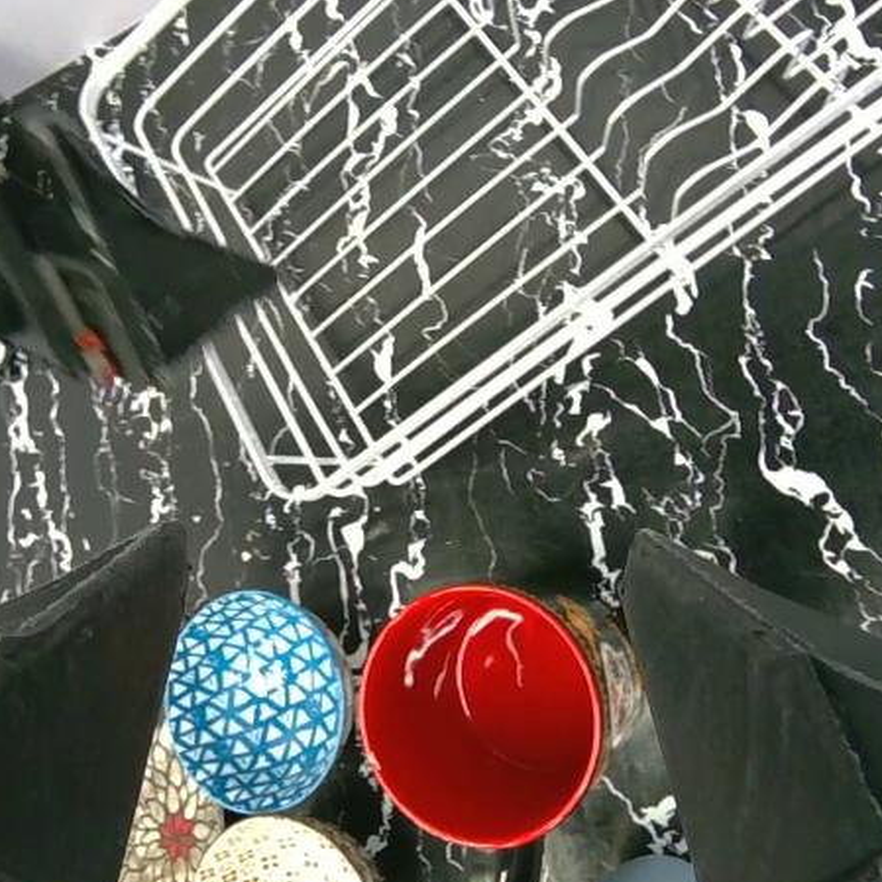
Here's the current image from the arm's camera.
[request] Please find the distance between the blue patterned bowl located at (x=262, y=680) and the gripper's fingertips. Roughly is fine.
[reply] 31 centimeters in a straight line.
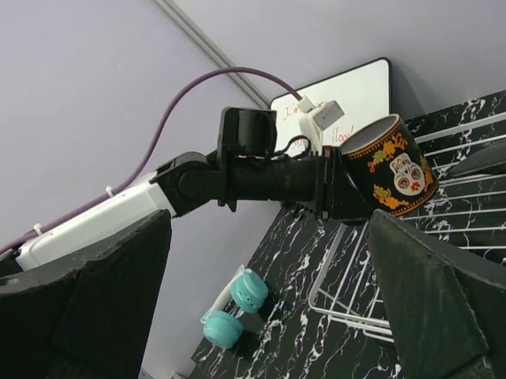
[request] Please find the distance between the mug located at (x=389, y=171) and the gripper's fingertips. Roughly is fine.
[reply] 34 centimeters in a straight line.
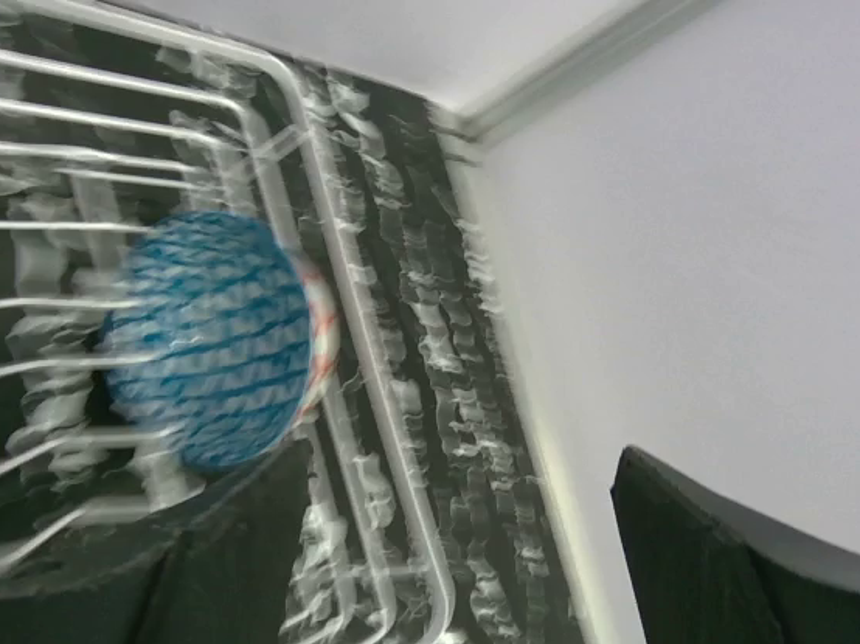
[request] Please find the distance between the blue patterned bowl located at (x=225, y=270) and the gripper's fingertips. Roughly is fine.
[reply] 19 centimeters in a straight line.
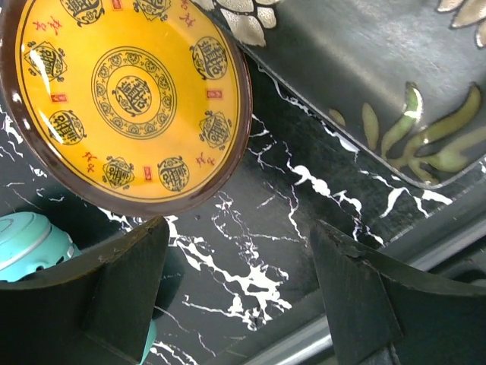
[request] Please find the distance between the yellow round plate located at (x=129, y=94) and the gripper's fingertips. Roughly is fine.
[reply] 11 centimeters in a straight line.
